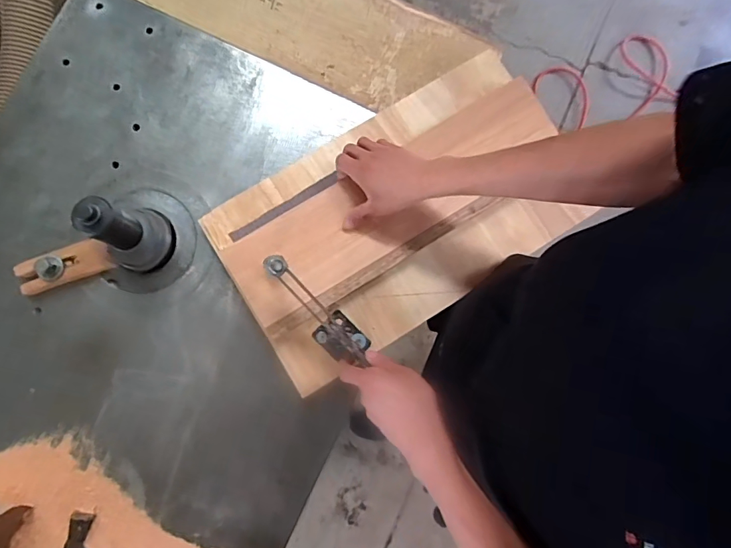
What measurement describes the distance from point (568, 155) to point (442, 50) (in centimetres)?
40.0

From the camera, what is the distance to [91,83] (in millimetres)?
674

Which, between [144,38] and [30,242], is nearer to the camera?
[30,242]

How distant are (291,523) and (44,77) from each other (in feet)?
2.581

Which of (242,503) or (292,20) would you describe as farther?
(292,20)

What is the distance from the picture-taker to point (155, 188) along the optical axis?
64.9cm

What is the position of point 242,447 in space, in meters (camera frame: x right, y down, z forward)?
(-0.181, 0.253, 0.628)

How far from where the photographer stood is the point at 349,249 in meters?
0.614

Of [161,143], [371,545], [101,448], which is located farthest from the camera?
[371,545]

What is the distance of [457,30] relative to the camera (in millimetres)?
756

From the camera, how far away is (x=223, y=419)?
24.77 inches

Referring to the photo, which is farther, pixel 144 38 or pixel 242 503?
pixel 144 38

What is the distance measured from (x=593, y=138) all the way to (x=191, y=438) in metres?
0.622

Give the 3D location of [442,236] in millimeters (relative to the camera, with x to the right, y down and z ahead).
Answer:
(108, -54, 642)

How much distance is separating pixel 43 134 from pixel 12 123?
0.061 m

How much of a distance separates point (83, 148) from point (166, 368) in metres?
0.362

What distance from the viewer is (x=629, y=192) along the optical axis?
1.436 ft

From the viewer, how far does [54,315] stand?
2.024 feet

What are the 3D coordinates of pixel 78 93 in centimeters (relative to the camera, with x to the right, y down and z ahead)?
(-46.2, -29.1, 67.0)

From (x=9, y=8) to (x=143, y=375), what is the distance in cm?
123.5

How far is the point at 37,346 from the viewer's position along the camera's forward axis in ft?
2.002

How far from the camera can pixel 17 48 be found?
1.192 metres

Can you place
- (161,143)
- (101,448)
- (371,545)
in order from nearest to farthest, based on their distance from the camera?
(101,448) < (161,143) < (371,545)
